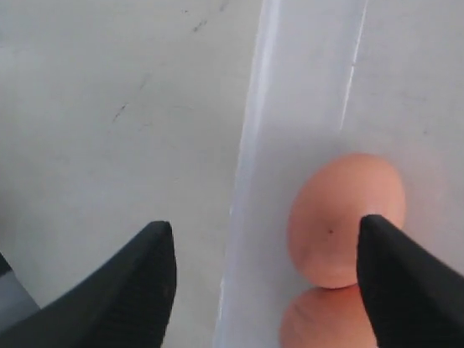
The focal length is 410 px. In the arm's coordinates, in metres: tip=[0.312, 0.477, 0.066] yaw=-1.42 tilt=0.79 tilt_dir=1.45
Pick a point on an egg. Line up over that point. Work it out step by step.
Egg: at (358, 185)
Going straight down, the gripper lands at: (347, 210)
Gap right in the picture: about 0.001 m
Gap up in the picture: about 0.009 m
Picture right, in the arm's axes = (cos(yaw), sin(yaw)) = (cos(-1.42), sin(-1.42)) = (0.150, -0.989)
Picture up, in the arm's axes = (-sin(yaw), cos(yaw)) = (0.989, 0.150)
Move = gap right * picture right + gap up * picture up = 0.001 * (0.150, -0.989) + 0.009 * (0.989, 0.150) = (0.009, 0.000) m
New position = tip + move = (0.312, 0.477) + (0.009, 0.000) = (0.321, 0.477) m
Length of the move = sqrt(0.009^2 + 0.000^2) = 0.009 m
Lined up already (within 0.02 m)? 0.009 < 0.02, so yes
